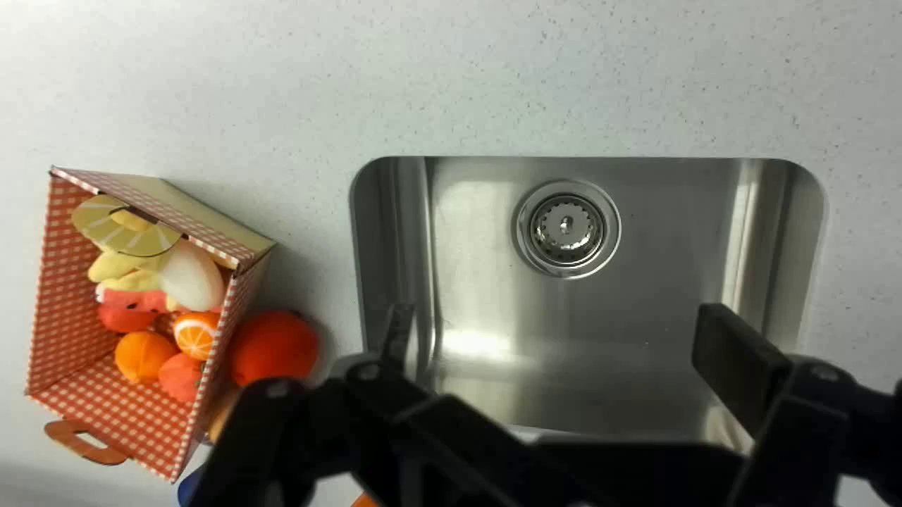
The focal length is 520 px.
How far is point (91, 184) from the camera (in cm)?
41.5
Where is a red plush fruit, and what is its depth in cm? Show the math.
Pixel: (273, 342)
Edges: (231, 352), (317, 339)
Apparent size = √((317 - 231)² + (352 - 339)²) = 87 px
Real size ≈ 7.6 cm
Distance from the camera = focal length × real size / apparent size = 520 × 7.6 / 87 = 45.4 cm
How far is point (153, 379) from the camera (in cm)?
54.2
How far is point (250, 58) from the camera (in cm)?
45.2
